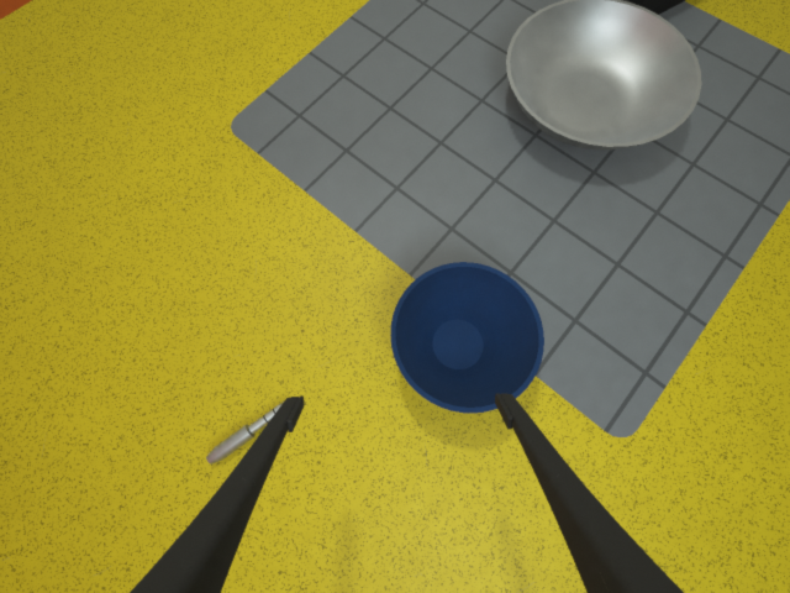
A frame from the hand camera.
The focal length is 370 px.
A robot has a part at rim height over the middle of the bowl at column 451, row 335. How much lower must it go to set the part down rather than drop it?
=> 4.1 cm
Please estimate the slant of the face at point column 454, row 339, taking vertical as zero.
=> 90°
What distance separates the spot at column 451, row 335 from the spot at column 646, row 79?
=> 27.6 cm
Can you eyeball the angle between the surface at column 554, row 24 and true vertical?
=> 34°
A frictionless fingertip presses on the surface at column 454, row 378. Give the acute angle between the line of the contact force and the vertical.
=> 55°
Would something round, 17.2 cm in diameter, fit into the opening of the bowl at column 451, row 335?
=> no
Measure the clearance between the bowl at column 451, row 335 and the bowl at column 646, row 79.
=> 12.1 cm
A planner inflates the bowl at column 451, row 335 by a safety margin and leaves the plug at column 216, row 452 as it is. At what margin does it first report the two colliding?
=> 8.8 cm
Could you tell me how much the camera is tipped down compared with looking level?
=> 74°
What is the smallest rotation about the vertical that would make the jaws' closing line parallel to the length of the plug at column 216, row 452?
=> 35°
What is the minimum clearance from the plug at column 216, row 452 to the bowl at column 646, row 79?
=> 27.3 cm
